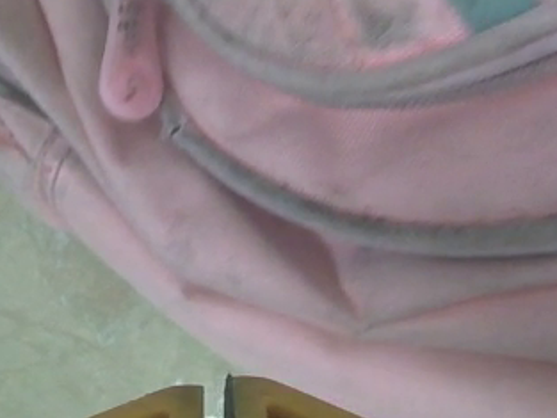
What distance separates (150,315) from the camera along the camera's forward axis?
21.2 cm

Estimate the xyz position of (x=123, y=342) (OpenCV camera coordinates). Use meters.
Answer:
(-0.048, 0.041, 0.215)

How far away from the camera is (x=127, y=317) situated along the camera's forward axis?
0.215m

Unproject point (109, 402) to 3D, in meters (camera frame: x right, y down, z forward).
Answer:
(-0.052, 0.060, 0.214)

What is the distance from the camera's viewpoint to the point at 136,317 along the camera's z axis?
0.703ft

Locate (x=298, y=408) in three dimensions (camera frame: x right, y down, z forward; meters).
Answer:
(0.002, 0.023, 0.084)

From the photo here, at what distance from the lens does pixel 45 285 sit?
0.231 meters

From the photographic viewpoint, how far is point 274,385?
0.090 m

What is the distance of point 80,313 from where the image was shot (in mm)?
224

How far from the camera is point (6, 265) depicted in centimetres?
24.0

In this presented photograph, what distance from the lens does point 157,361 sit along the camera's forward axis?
0.209 metres

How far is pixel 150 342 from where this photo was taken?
8.30 inches
